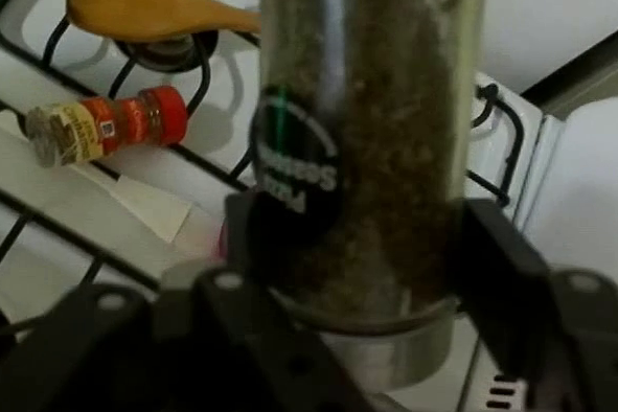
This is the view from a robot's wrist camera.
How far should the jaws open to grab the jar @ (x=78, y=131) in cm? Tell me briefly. The width of the jar @ (x=78, y=131) is 4.0 centimeters.
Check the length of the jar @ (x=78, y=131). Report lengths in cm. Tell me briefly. At its longest, the jar @ (x=78, y=131) measures roughly 11.7 centimeters.
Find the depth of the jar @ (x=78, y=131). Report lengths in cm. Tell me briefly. The range from the camera to the jar @ (x=78, y=131) is 53.2 centimeters.
